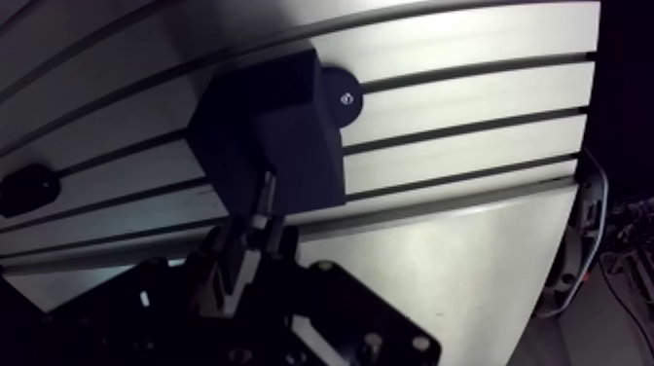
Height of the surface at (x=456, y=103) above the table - 0.0 centimeters.
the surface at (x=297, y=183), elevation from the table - 7.0 centimeters.
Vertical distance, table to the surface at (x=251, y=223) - 11.8 centimeters.
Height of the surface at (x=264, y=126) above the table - 6.9 centimeters.
